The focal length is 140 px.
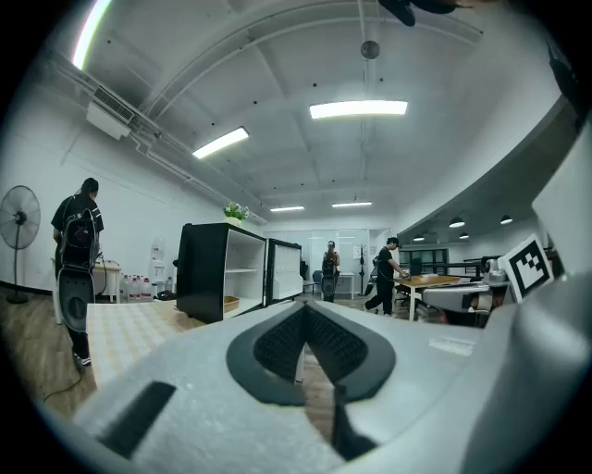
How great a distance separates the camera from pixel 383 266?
7.372ft

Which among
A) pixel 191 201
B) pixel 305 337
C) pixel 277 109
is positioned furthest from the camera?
pixel 191 201

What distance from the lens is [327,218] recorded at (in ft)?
17.07

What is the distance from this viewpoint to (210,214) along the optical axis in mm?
3527

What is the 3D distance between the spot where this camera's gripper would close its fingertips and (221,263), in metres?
0.56

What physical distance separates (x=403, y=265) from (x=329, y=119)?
553.5 centimetres

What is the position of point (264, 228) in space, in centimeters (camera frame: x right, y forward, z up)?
(-141.6, 565.9, 29.0)

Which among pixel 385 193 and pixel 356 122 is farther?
pixel 385 193

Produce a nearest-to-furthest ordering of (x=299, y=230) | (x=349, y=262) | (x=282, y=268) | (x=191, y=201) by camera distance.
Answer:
(x=282, y=268) → (x=191, y=201) → (x=349, y=262) → (x=299, y=230)

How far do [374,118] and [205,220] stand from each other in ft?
15.01

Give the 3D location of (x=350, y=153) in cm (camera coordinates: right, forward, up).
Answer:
(126.9, 303.0, 201.7)

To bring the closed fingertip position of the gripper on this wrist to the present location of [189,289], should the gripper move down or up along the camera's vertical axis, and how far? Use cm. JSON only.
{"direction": "down", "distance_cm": 21.4}

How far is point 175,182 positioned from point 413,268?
6.07m

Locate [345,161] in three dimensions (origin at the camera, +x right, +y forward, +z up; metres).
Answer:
(1.240, 3.330, 1.943)

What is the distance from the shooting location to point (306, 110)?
6.648 ft

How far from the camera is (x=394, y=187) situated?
403.5 centimetres

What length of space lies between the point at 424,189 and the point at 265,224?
5551mm

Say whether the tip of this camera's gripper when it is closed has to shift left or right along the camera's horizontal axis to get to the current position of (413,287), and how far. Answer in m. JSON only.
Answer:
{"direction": "right", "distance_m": 1.800}

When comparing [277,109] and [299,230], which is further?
[299,230]

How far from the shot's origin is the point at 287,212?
5.59 metres

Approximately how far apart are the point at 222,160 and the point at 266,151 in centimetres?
130.1

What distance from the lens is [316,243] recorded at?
16.622 feet

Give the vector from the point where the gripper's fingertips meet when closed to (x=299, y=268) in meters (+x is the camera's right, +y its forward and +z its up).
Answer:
(-0.001, 1.044, -0.231)

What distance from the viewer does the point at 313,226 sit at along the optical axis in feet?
17.20

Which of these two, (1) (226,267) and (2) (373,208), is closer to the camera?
(1) (226,267)

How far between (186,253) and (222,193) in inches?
147.79

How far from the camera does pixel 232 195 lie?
4.07 metres
